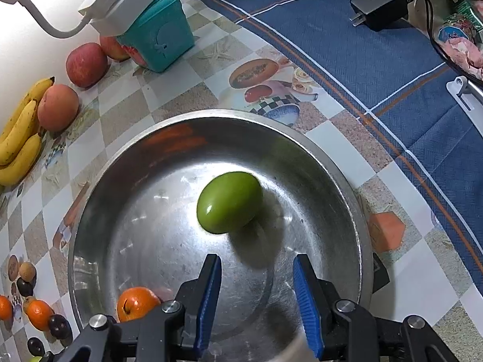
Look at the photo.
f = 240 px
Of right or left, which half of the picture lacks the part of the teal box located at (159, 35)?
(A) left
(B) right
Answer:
B
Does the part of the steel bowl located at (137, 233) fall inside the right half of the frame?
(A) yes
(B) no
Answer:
B
